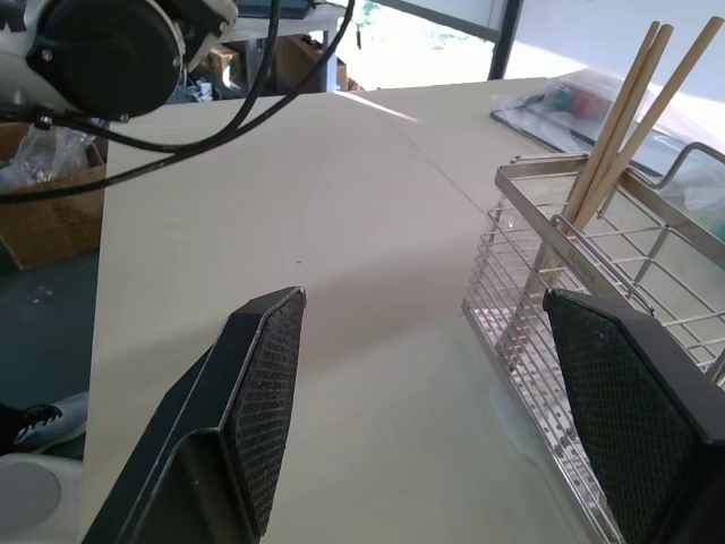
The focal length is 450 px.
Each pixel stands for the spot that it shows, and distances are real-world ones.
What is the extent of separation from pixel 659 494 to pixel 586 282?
17.5 cm

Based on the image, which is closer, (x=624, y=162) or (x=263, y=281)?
(x=624, y=162)

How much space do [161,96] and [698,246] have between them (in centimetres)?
29.0

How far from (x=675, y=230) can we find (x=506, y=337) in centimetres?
12.1

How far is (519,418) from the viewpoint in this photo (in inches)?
12.23

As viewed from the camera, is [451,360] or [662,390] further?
[451,360]

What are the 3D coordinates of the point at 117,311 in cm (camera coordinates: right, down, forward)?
(-19.8, 3.2, 36.4)

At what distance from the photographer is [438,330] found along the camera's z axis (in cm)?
36.8

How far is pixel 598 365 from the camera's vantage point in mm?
79

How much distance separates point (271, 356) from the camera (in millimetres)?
77

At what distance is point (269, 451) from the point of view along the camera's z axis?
0.241ft

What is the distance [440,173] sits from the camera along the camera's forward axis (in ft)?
1.889

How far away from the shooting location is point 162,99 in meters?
0.233

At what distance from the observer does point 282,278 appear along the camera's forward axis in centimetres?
40.2

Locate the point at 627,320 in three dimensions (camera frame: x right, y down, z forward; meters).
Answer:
(0.045, 0.008, 0.075)

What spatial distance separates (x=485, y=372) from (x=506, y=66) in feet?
3.094

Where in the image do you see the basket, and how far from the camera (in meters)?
(557,240), 0.232 meters
